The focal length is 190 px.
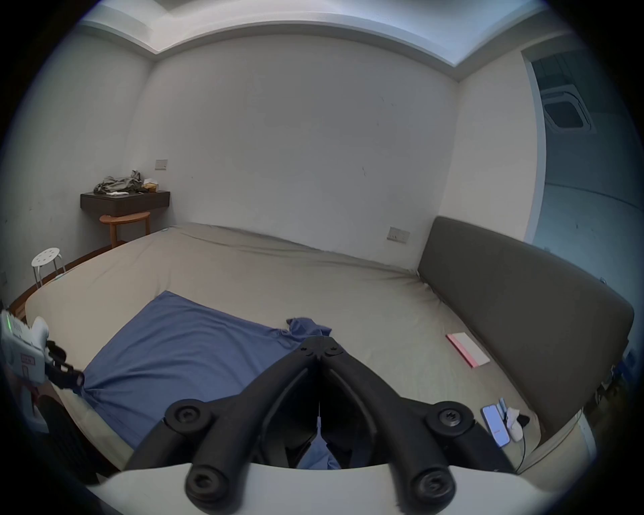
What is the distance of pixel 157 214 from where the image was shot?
1.368m

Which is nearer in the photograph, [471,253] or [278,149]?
[471,253]

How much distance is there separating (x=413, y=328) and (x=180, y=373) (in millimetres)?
822

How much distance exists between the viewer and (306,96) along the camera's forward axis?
42.37 inches

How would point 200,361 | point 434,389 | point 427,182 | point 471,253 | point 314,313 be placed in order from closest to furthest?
1. point 200,361
2. point 434,389
3. point 314,313
4. point 471,253
5. point 427,182

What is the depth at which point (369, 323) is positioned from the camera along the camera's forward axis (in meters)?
0.701

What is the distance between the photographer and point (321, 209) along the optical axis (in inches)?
53.48

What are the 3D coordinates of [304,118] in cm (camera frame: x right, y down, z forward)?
(-13.1, -101.0, 114.0)

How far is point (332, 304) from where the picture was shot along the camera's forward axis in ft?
2.539

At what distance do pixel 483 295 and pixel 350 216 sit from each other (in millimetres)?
1014

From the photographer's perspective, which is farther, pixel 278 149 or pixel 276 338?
pixel 278 149

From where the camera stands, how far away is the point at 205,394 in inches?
11.55

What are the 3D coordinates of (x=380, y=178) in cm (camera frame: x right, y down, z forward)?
(42.9, -57.7, 127.5)

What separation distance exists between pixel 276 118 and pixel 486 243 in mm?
1575

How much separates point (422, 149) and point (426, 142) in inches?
2.86

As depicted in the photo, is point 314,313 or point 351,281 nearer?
point 314,313

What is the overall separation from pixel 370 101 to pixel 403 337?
5.041 ft

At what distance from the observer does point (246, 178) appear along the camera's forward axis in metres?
1.290

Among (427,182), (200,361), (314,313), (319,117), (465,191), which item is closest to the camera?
(200,361)

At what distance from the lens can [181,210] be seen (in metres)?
1.365

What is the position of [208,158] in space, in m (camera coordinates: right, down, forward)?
(-0.922, -0.802, 1.228)

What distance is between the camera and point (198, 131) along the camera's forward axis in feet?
3.744

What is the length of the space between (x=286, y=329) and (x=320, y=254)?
0.793 meters
